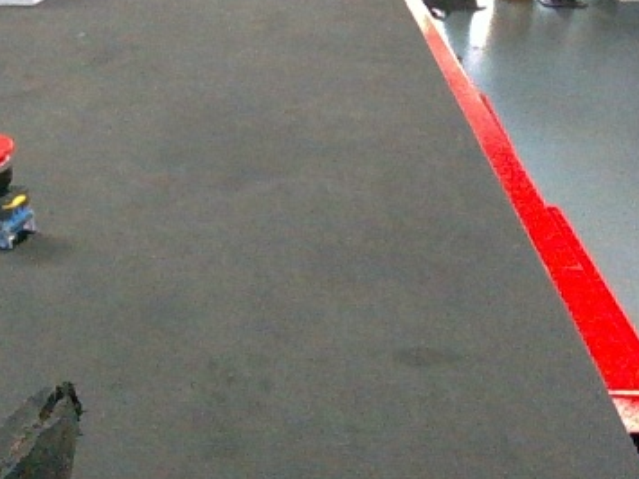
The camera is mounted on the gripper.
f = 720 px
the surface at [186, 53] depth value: 95.9 cm
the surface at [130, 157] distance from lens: 68.0 cm
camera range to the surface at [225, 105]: 80.2 cm
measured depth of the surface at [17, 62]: 91.6 cm
